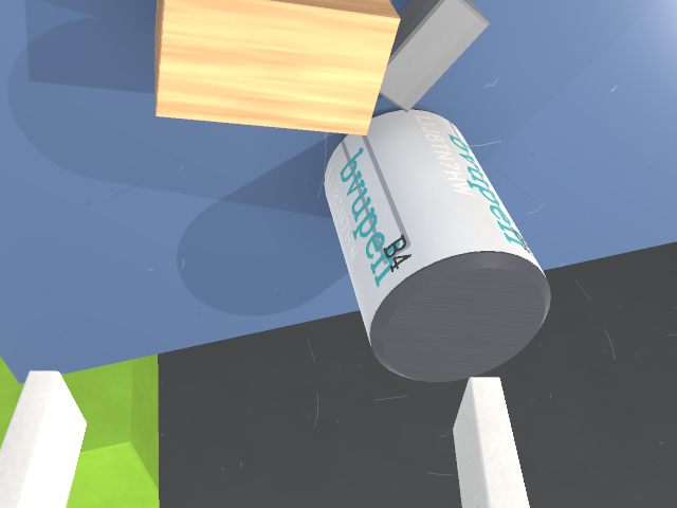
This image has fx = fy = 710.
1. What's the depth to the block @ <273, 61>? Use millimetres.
237 mm
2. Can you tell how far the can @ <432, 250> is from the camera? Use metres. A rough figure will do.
0.26 m
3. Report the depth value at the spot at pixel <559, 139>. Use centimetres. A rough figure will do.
37 cm
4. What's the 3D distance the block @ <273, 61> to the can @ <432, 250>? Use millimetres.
89 mm
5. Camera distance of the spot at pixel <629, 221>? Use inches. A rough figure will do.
17 in
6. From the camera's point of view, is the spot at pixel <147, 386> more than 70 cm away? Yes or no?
yes
